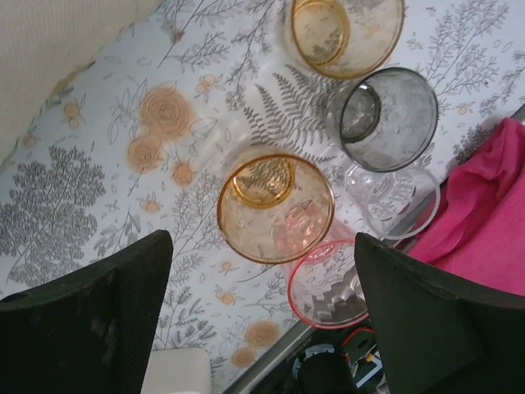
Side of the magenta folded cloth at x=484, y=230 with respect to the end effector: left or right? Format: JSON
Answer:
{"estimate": "right"}
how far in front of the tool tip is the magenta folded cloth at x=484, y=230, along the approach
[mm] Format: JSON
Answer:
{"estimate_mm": 88}
